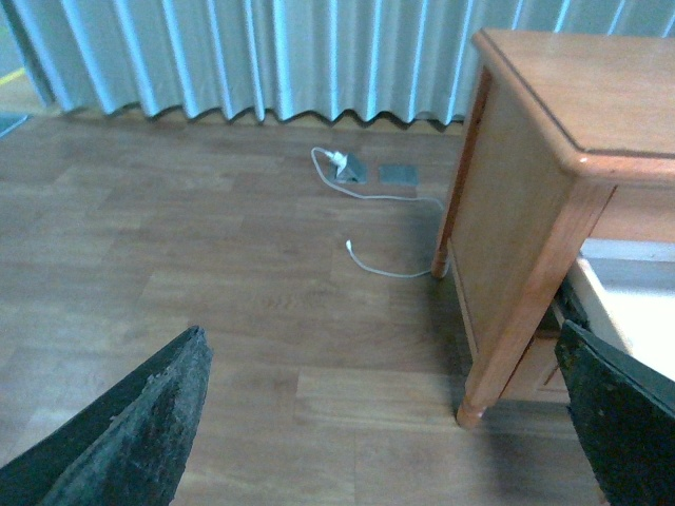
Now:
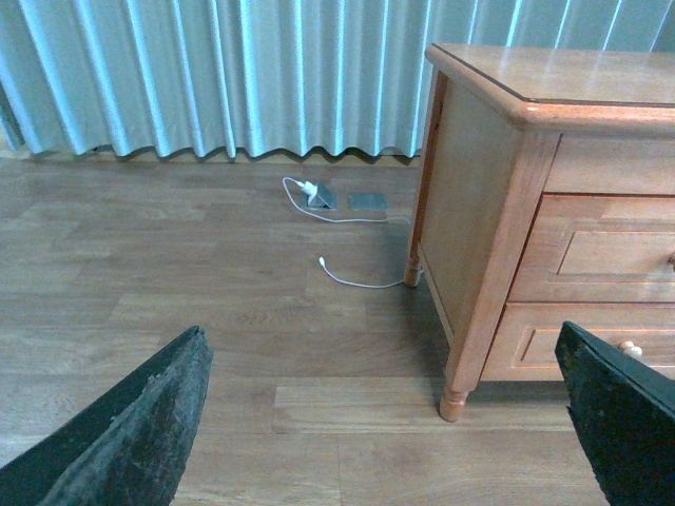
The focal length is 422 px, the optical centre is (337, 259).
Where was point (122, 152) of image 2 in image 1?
[151, 112]
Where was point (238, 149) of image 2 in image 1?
[267, 110]
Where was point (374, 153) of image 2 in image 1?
[408, 119]
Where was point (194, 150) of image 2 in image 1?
[222, 110]
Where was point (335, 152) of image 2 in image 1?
[367, 117]
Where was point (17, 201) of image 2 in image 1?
[51, 164]
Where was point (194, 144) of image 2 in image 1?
[222, 105]
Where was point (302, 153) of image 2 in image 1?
[332, 117]
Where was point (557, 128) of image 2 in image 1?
[612, 181]
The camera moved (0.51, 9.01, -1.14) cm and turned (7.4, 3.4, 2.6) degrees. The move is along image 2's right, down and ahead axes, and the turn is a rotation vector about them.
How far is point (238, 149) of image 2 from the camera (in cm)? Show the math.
In image 1: (267, 110)
Lens distortion: small
Corrected for the turn = (267, 110) rotated by (-7.4, -3.4, -2.6) degrees = (239, 171)
Shift in y = 171 - 149 = 22 px
Pixels from centre = 171 - 259 = -88 px
Depth = (focal length * move down - pixels from centre * move ahead) / shift = (422 * 9.01 - (-88) * (-1.14)) / 22 = (3802.22 - 100.32) / 22 = 3701.9 / 22 = 168.3 cm
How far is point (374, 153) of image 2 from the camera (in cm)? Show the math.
In image 1: (408, 119)
Lens distortion: small
Corrected for the turn = (408, 119) rotated by (-7.4, -3.4, -2.6) degrees = (376, 176)
Shift in y = 176 - 153 = 23 px
Pixels from centre = 176 - 259 = -83 px
Depth = (focal length * move down - pixels from centre * move ahead) / shift = (422 * 9.01 - (-83) * (-1.14)) / 23 = (3802.22 - 94.62) / 23 = 3707.6 / 23 = 161.2 cm
